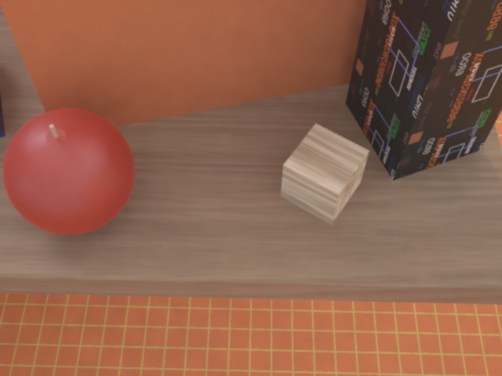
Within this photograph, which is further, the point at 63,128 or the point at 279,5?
the point at 279,5

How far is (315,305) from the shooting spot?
122.6cm

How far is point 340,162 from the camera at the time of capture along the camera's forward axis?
0.40 m

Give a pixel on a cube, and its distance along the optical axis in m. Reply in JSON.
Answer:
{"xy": [323, 173], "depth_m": 0.398}

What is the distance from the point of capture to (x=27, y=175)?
36.4cm

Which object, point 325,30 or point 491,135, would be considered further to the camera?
point 491,135

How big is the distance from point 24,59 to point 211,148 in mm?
139

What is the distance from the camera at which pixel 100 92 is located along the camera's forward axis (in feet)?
1.42

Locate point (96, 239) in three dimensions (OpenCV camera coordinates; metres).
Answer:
(-0.101, 0.034, 0.417)

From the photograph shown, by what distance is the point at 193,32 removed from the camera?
408 mm

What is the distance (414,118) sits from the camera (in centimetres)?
38.5

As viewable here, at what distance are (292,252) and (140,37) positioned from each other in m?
0.17

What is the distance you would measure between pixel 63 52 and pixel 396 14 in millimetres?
204

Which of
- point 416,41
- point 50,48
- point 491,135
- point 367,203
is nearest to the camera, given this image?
point 416,41

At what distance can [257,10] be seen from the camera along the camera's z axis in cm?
40.5

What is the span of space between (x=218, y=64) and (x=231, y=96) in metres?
0.04

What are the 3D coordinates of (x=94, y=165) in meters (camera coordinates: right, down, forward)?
(-0.091, -0.013, 0.369)

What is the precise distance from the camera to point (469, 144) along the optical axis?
442mm
